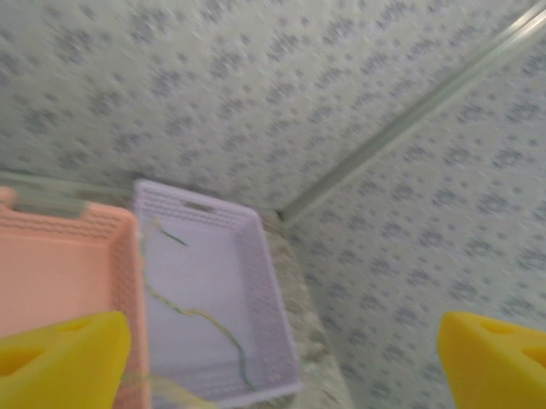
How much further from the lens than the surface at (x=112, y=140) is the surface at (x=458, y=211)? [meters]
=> 0.141 m.
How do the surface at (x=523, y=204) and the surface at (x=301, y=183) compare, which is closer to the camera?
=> The surface at (x=523, y=204).
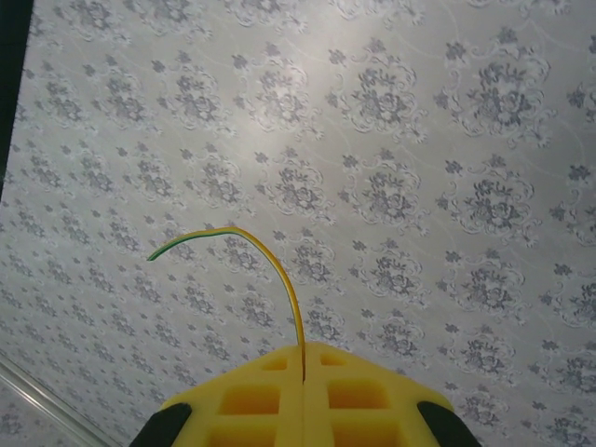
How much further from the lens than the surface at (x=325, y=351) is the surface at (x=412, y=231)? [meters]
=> 0.250 m.
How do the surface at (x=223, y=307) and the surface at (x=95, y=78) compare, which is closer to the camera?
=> The surface at (x=95, y=78).
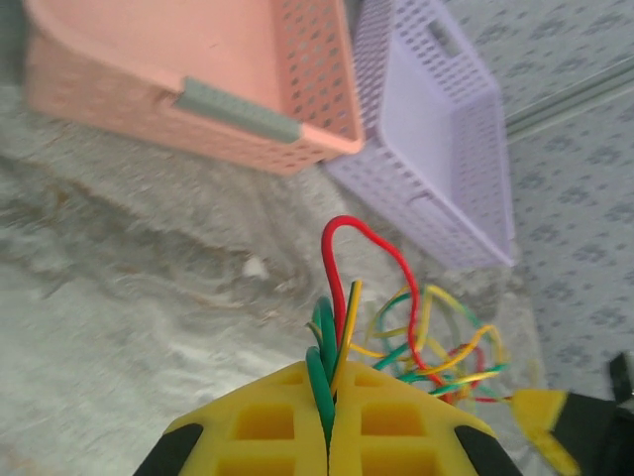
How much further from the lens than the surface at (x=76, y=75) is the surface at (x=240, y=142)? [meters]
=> 0.084 m.
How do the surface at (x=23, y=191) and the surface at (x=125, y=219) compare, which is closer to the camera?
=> The surface at (x=23, y=191).
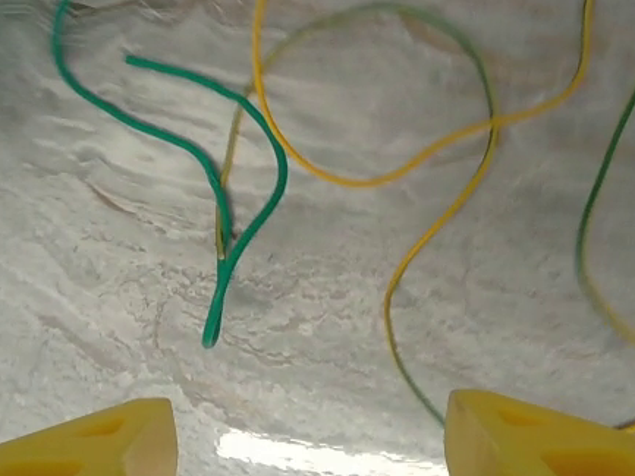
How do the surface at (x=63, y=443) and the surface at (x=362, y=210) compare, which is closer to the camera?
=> The surface at (x=63, y=443).
